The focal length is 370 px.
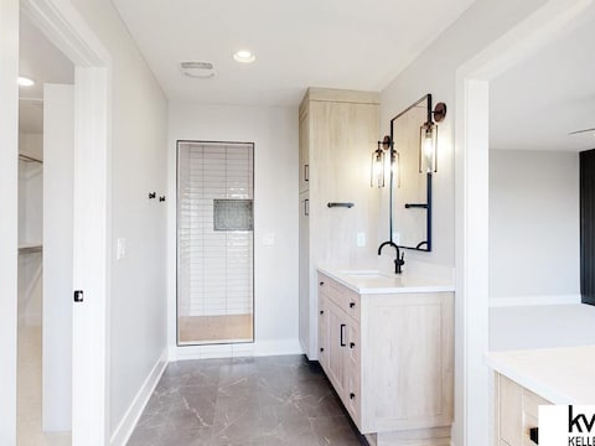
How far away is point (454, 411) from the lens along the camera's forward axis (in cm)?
215

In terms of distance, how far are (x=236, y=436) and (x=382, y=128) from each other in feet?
8.72

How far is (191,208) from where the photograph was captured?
4.27m

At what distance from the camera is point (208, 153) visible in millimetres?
4261

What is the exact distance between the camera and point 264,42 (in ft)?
8.21

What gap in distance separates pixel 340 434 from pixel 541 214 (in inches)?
216

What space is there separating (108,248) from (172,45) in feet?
4.81

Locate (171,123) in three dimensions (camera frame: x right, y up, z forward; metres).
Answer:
(-1.25, 0.99, 3.72)

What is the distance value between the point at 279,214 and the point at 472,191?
2.17 meters

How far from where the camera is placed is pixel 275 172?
389cm

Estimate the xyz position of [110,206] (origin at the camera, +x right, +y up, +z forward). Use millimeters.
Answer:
(-1008, 90, 2029)

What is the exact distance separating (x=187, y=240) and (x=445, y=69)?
123 inches

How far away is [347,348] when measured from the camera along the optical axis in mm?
2393

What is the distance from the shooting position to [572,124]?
4532mm

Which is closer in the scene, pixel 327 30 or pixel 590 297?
pixel 327 30

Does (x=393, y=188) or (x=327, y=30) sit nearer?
(x=327, y=30)

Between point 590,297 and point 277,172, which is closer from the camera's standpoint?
point 277,172

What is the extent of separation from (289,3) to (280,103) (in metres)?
1.71

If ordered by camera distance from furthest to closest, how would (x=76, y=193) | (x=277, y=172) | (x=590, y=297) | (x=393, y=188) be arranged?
(x=590, y=297), (x=277, y=172), (x=393, y=188), (x=76, y=193)

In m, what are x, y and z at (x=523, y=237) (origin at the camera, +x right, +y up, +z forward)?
(3.68, -0.23, 6.09)

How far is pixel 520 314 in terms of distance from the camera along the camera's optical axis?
5435mm

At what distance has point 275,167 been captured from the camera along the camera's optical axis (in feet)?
12.8

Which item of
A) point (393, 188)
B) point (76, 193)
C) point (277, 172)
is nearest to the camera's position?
point (76, 193)
